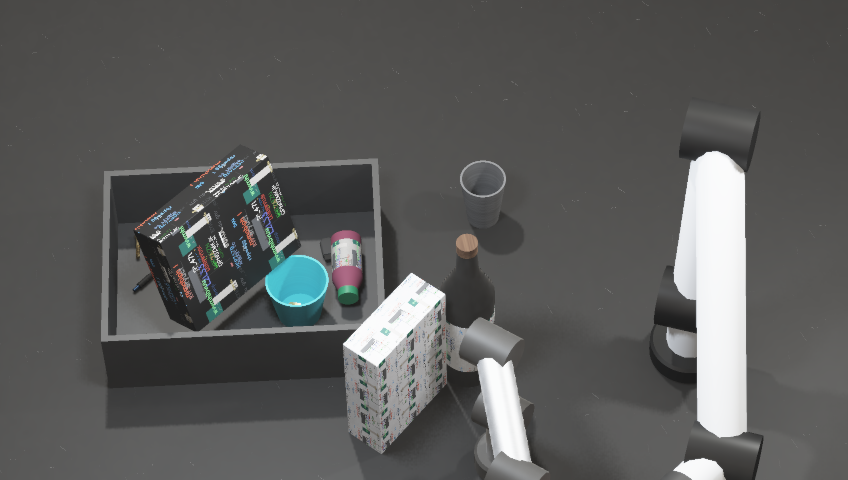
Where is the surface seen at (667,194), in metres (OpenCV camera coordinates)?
(0.364, -0.068, 4.549)

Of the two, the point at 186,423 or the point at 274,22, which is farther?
the point at 274,22

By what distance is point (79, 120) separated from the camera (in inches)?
183.07

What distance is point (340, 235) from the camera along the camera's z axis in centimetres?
445.1

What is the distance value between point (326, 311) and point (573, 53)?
24.02 inches

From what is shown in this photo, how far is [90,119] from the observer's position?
465.1 centimetres

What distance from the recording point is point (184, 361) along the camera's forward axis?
4.316m

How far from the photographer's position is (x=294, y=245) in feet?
14.403

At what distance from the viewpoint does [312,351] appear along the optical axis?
4.310 m

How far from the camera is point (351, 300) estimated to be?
173.82 inches

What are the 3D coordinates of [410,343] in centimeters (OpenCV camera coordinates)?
(-1.8, 14.2, 416.5)

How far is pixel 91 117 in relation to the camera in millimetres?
4653

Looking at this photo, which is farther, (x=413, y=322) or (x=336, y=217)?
(x=336, y=217)

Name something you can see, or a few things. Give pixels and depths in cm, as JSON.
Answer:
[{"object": "bottle", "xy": [465, 307], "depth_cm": 419.8}]

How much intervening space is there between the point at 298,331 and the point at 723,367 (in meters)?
0.616

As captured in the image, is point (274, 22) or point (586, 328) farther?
point (274, 22)

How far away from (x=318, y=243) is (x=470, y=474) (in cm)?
45.7

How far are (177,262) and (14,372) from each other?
32.5 centimetres
